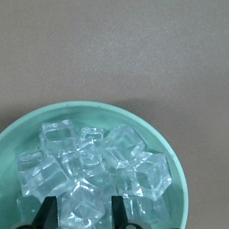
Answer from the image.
How much distance separates the camera from the surface at (221,180) in mm?
I'd estimate 212 mm.
Is it more than 300 mm from the camera to the surface at (197,181)? Return a boolean.
false
What distance is the surface at (223,199) from the camera at in mm?
I'd say 213 mm.
